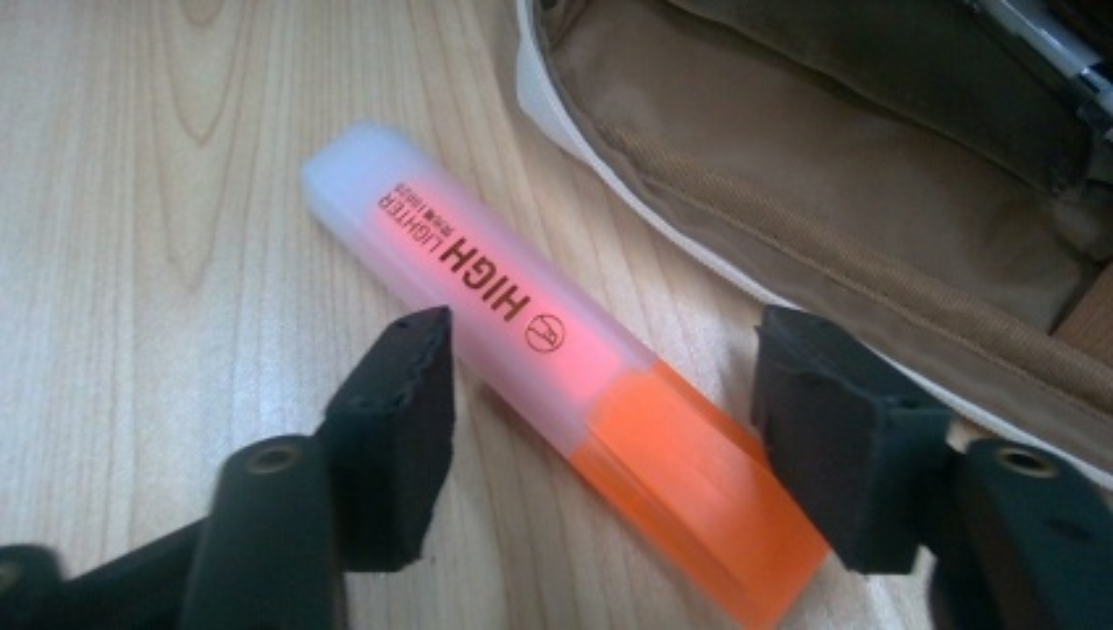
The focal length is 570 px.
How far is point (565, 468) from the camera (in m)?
0.106
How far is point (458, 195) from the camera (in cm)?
11.4
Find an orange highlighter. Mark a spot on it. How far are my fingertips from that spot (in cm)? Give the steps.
Where the fingertips would meet: at (600, 347), depth: about 11.2 cm
Orange highlighter: at (652, 442), depth: about 9.5 cm
Ahead = object depth - fingertip depth = 9.5 - 11.2 = -1.7 cm
Right of the fingertips: about 0.7 cm
Down from the fingertips: about 1.5 cm
Total distance = sqrt(ahead^2 + right^2 + down^2) = sqrt((-1.7)^2 + 0.7^2 + 1.5^2) = 2.4 cm
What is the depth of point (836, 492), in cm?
7.0
